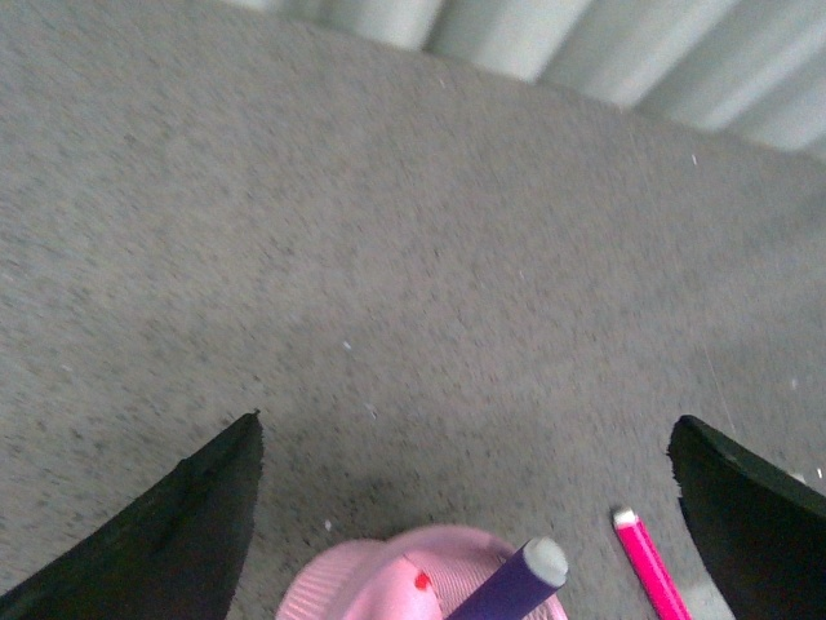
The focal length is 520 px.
### Robot, how far are your fingertips from the pink pen at (633, 532)? No need to be exact.
Roughly 26 centimetres.

